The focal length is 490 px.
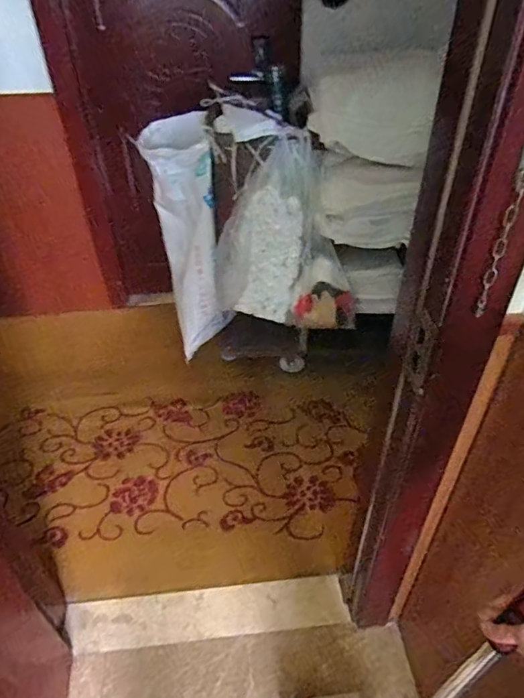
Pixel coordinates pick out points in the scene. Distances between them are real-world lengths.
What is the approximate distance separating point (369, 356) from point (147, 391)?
87.8 centimetres

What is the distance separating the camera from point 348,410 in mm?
1843

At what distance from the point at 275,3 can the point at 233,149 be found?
25.86 inches

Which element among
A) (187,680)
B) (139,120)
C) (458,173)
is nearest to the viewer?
(458,173)

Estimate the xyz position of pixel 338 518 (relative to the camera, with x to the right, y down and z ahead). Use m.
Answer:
(0.249, 0.552, 1.578)

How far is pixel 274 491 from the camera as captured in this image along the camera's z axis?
162.7 centimetres

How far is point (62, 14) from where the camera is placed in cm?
164.6

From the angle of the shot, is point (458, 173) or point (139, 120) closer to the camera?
point (458, 173)

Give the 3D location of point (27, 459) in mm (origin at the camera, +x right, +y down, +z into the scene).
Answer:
(-845, 398, 1751)

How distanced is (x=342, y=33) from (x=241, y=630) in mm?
1874

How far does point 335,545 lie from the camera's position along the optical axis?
60.23 inches

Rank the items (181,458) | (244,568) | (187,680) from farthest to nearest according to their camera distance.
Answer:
(181,458) → (244,568) → (187,680)

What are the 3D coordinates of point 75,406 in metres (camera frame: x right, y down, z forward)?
(-0.722, 0.224, 1.878)

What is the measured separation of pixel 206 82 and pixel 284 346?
103.7 centimetres

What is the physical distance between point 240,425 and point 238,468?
0.19m

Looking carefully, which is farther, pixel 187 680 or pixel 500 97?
pixel 187 680

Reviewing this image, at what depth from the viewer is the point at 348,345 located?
184.3 cm

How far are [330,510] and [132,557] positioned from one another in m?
0.64

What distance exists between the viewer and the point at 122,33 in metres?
1.72

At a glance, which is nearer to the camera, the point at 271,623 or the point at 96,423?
the point at 271,623

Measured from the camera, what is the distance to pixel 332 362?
74.93 inches

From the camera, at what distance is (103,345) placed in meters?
2.01

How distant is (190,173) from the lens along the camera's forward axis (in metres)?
1.52
